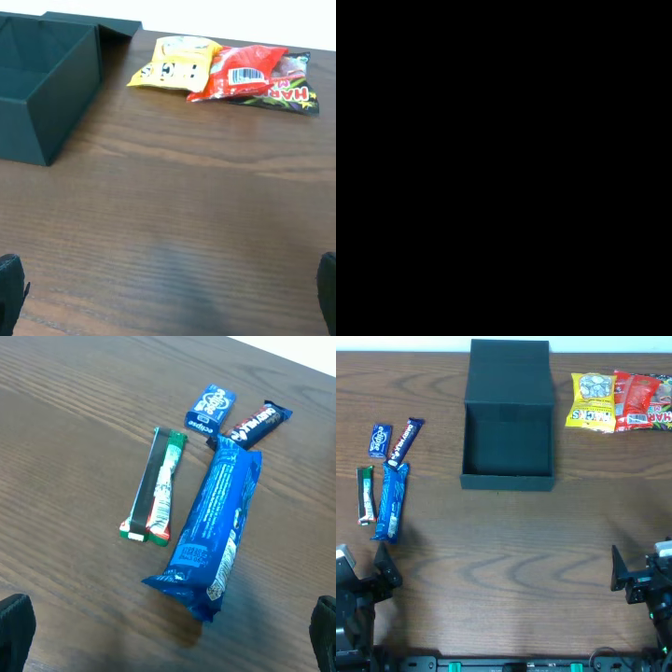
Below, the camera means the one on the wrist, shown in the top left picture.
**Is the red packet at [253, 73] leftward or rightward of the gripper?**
right

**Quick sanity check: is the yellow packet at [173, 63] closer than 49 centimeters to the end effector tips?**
Yes

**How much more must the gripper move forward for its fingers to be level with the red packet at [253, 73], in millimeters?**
324

